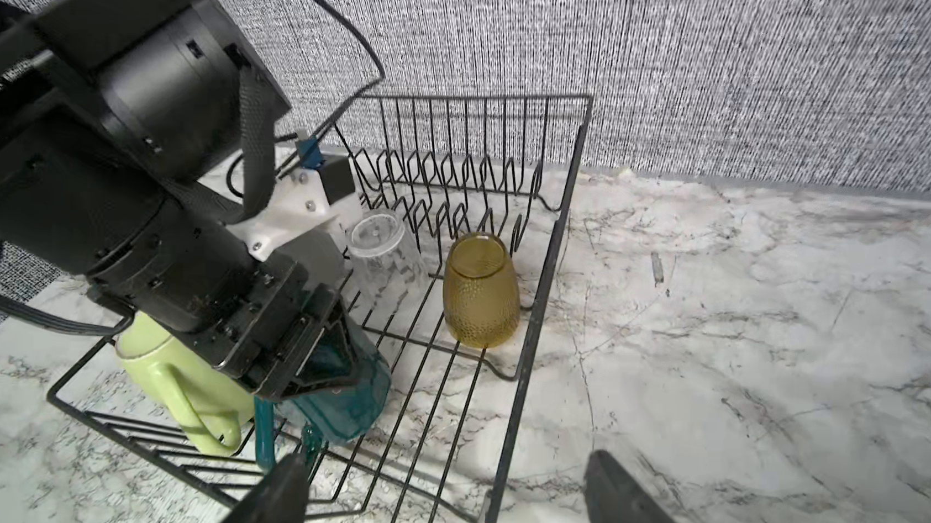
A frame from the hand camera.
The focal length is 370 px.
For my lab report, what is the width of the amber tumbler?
6.6 centimetres
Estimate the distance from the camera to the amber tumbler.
30.1 centimetres
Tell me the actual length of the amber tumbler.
10.2 centimetres
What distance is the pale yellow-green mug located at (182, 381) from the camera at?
27.7 centimetres
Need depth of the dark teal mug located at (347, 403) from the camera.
25.5 centimetres
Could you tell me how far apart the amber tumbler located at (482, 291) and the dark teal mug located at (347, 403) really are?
12.8 centimetres
